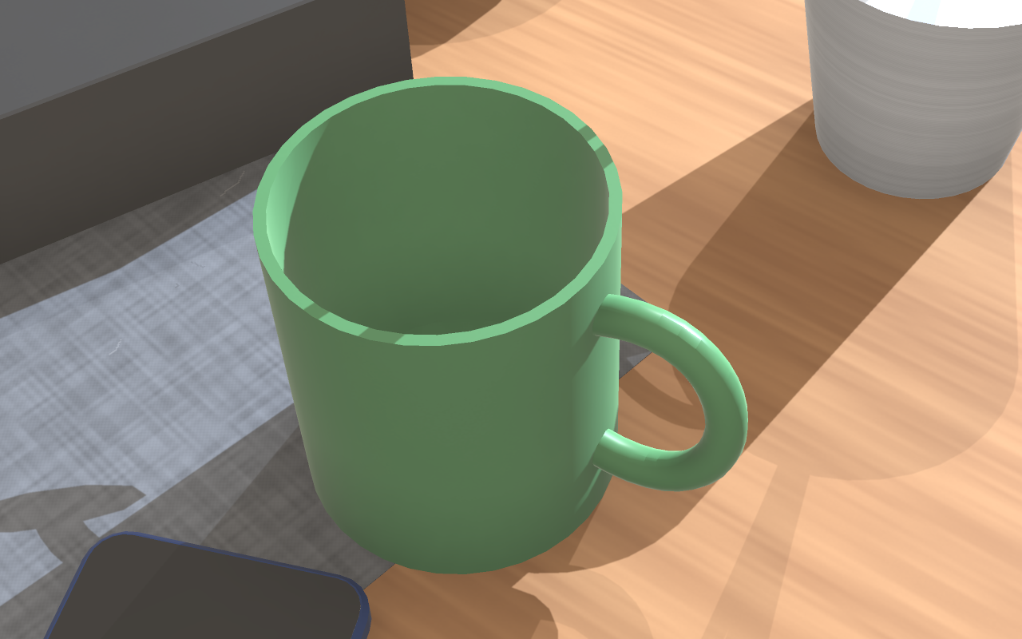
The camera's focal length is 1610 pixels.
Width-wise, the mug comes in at nine centimetres.
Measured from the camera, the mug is forty-four centimetres away.
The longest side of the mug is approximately twelve centimetres.
